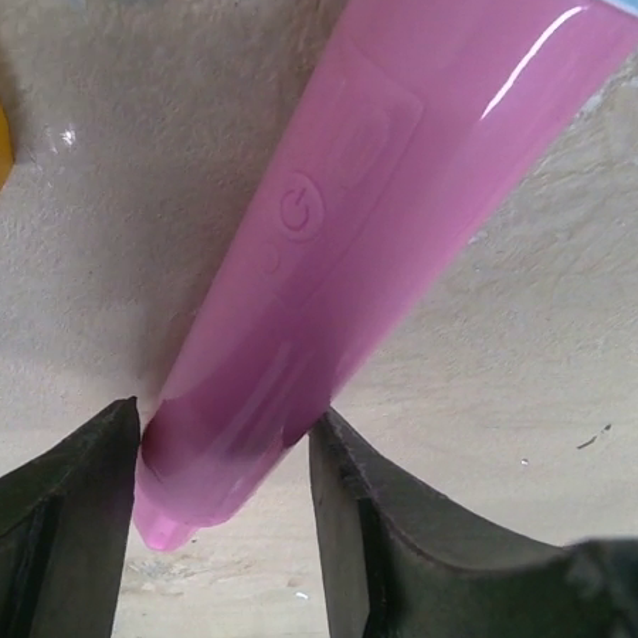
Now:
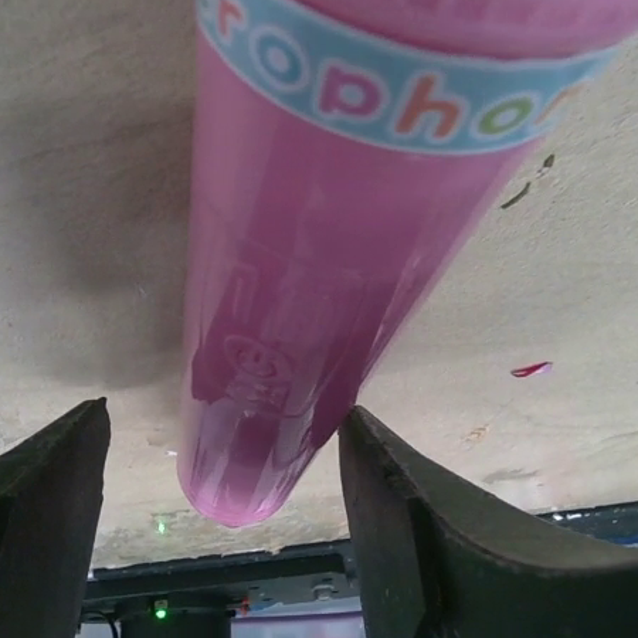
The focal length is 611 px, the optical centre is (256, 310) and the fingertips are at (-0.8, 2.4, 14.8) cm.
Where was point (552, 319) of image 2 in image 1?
[594, 514]
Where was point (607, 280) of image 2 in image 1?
[632, 492]
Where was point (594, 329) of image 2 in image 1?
[621, 522]
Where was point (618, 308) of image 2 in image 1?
out of view
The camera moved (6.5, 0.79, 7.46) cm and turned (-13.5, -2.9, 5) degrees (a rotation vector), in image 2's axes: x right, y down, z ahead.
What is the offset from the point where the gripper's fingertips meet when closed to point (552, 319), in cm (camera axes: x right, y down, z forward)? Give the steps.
In image 1: (594, 514)
Lens distortion: small
With the camera's turn undone = (594, 514) rotated by (13.5, 2.9, -5) degrees = (630, 336)
Shift in x = 630 − 552 = 78 px
Pixels from centre = 630 − 256 = 374 px
Depth = (focal length × move right − pixels from centre × move ahead) / shift = (611 × 6.5 − 374 × 7.46) / 78 = (3971.5 − 2790.04) / 78 = 1181.46 / 78 = 15.1 cm
Right of the camera = (x − centre x) × depth / focal length = (552 − 256) × 15.1 / 611 = 7.3 cm
Down from the camera = (y − centre y) × depth / focal length = (319 − 310) × 15.1 / 611 = 0.2 cm
Offset = (right, down, depth) − fingertips = (7.3, 0.2, 15.1) − (-0.8, 2.4, 14.8) = (8.1, -2.2, 0.3) cm
Between the fingers? no
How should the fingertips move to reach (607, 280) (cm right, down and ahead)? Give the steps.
In image 1: (632, 492)
Lens distortion: small
With the camera's turn undone = (632, 492) rotated by (13.5, 2.9, -5) degrees = (670, 312)
Shift in x = 670 − 607 = 63 px
Pixels from centre = 670 − 256 = 414 px
Depth = (focal length × move right − pixels from centre × move ahead) / shift = (611 × 6.5 − 414 × 7.46) / 63 = (3971.5 − 3088.44) / 63 = 883.06 / 63 = 14.0 cm
Right of the camera = (x − centre x) × depth / focal length = (607 − 256) × 14.0 / 611 = 8.0 cm
Down from the camera = (y − centre y) × depth / focal length = (280 − 310) × 14.0 / 611 = -0.7 cm
Offset = (right, down, depth) − fingertips = (8.0, -0.7, 14.0) − (-0.8, 2.4, 14.8) = (8.8, -3.1, -0.8) cm
Between the fingers? no
